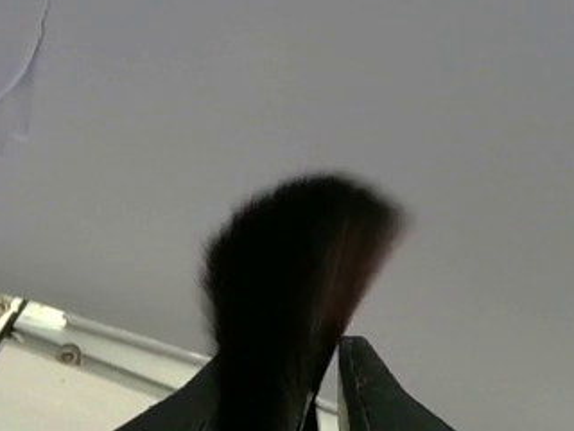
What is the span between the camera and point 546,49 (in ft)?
0.73

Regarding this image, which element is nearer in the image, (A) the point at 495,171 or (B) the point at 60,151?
(A) the point at 495,171

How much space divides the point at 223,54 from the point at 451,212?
0.11 meters

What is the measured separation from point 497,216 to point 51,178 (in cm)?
20.0

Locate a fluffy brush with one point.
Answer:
(282, 295)

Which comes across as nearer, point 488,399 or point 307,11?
point 307,11

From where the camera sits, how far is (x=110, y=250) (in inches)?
14.03

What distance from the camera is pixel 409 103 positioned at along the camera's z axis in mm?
251

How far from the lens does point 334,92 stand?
0.26m

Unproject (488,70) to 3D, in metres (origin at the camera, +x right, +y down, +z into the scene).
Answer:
(0.067, -0.048, 0.234)

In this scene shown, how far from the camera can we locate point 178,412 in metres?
0.10

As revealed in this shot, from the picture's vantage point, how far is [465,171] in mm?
264

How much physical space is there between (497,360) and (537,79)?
0.523 feet

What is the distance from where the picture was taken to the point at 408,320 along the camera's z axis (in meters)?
0.34

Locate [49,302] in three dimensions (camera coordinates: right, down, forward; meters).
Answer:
(-0.133, 0.049, 0.398)

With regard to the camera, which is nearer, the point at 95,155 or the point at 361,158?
the point at 361,158

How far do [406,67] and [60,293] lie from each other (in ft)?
0.79

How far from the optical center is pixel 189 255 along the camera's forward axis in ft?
1.13
